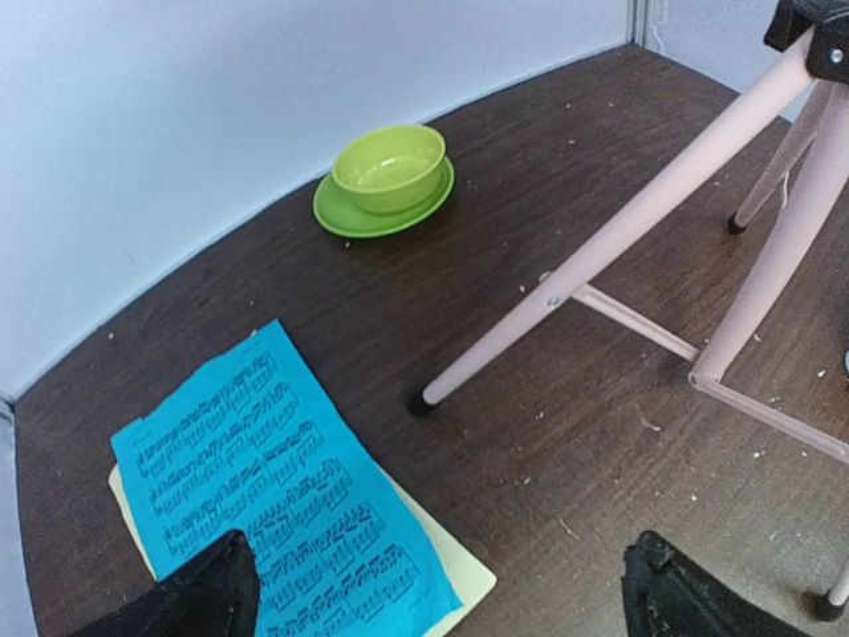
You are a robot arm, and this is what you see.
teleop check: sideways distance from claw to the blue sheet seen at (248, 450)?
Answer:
15.3 cm to the left.
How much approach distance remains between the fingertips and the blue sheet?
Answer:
Approximately 19.6 cm.
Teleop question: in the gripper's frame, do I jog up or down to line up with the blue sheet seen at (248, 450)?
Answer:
Down.
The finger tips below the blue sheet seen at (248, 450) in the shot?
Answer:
Yes.
